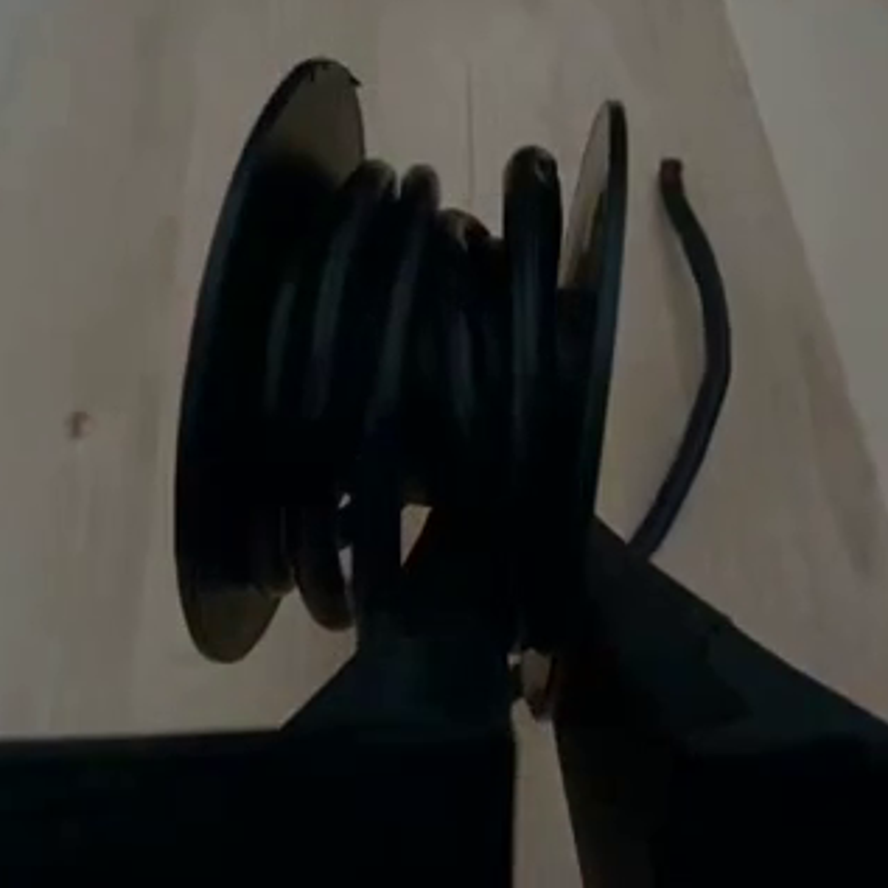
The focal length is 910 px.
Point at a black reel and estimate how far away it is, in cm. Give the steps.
Location: (399, 373)
Endpoints: (191, 350), (605, 401)
Apparent span = sqrt((605 - 191)**2 + (401 - 350)**2) = 417 px
Physical span ~ 3.9 cm
Distance = focal length * physical span / apparent span = 910 * 3.9 / 417 = 8.5 cm
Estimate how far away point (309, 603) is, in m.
0.095
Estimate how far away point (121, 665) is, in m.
0.148
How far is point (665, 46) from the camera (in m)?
0.216
